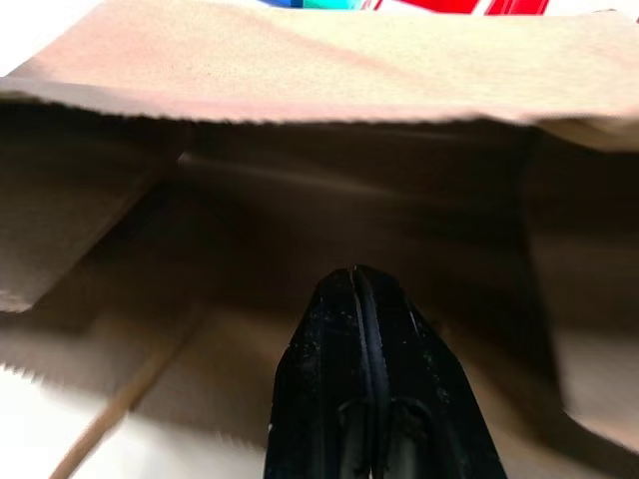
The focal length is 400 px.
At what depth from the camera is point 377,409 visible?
6.0 centimetres

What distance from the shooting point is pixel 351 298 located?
0.068 m

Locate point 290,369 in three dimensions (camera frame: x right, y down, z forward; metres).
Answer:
(-0.004, 0.019, 0.058)

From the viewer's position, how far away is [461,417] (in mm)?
58

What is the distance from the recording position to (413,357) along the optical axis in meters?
0.066

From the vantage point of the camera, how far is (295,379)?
5.8 centimetres

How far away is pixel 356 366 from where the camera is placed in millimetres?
62

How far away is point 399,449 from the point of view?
58mm

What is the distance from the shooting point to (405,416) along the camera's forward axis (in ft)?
0.195

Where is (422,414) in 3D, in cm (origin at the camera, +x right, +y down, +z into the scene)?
(1.6, 2.6, 5.9)

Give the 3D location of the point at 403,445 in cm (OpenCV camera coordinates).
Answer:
(1.3, 3.0, 5.8)

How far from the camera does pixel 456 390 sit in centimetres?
6.2
